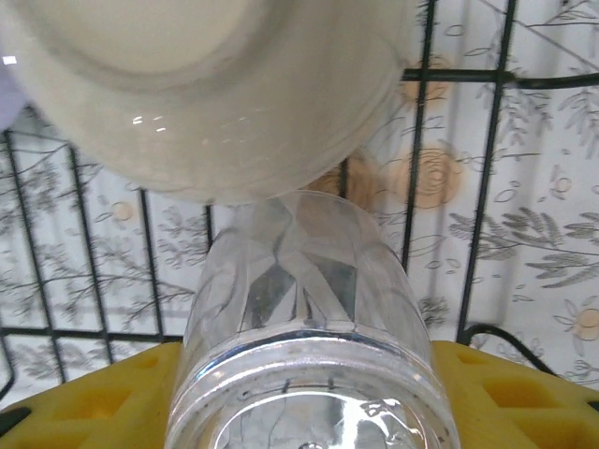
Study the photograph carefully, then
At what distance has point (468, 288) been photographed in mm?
169

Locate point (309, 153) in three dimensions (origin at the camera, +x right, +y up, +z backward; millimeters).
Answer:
(2, 17, -86)

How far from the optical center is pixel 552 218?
15.7cm

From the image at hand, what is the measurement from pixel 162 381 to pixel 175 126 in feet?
0.17

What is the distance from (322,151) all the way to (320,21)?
0.092 ft

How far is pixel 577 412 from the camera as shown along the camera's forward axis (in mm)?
60

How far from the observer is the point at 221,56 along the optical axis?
6.3 cm

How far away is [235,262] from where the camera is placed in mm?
88

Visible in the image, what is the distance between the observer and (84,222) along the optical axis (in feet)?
0.56

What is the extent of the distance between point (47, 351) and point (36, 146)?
0.357 feet

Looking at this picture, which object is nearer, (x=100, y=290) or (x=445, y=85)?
(x=445, y=85)

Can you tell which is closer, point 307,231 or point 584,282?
point 307,231

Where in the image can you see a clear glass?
[304,310]

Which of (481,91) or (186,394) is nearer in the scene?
(186,394)

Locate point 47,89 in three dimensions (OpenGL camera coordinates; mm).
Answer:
(-50, 26, -71)

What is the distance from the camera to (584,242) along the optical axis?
0.16 metres

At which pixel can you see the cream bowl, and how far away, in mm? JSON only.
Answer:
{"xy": [207, 84], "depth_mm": 65}

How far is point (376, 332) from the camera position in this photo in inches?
2.58

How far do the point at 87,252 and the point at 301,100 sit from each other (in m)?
0.15
